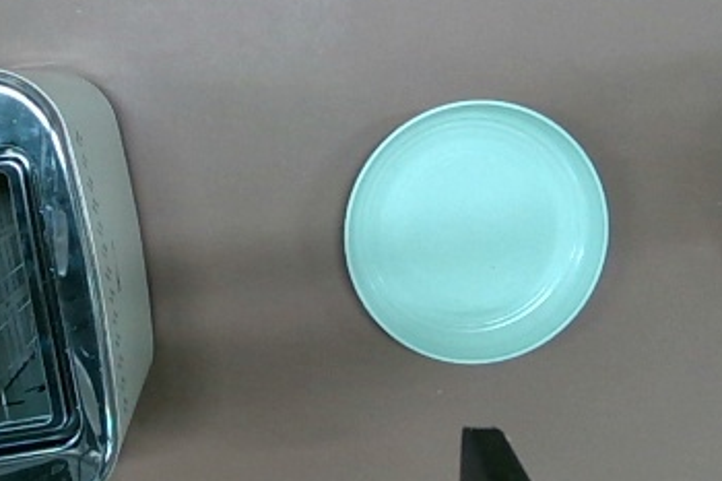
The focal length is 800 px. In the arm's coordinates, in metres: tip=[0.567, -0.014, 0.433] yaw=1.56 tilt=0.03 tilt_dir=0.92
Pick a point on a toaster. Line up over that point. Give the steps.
Toaster: at (89, 259)
Going straight down, the gripper lands at: (252, 164)
Offset right in the picture ≈ -0.086 m
Offset up in the picture ≈ -0.025 m
Picture right, in the arm's axes = (cos(yaw), sin(yaw)) = (cos(1.56), sin(1.56)) = (0.011, 1.000)
Picture up, in the arm's axes = (-sin(yaw), cos(yaw)) = (-1.000, 0.011)
Move = offset right * picture right + offset up * picture up = -0.086 * (0.011, 1.000) + (-0.025) * (-1.000, 0.011) = (0.024, -0.086) m
Goal = tip + move = (0.567, -0.014) + (0.024, -0.086) = (0.591, -0.100) m
Length of the move = sqrt(0.024^2 + (-0.086)^2) = 0.089 m
Lined up already (within 0.02 m)? 0.089 >= 0.02, so no
